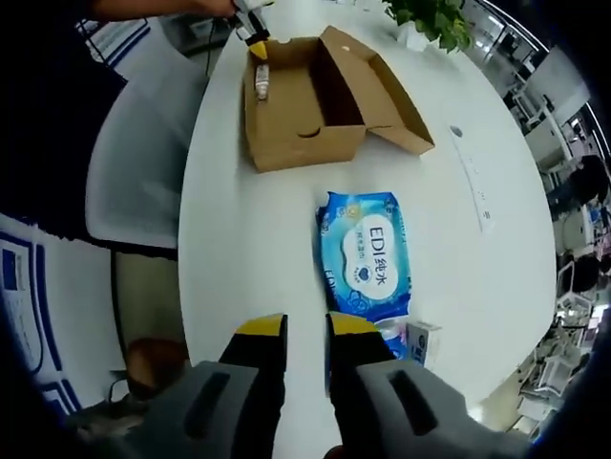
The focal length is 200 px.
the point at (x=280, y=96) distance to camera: 34 centimetres
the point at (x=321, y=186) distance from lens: 30 centimetres
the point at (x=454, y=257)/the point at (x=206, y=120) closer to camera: the point at (x=454, y=257)
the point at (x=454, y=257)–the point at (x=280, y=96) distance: 45 centimetres
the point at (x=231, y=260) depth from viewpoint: 28 centimetres
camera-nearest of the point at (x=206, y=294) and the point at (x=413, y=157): the point at (x=206, y=294)
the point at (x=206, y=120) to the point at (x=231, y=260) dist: 29 centimetres
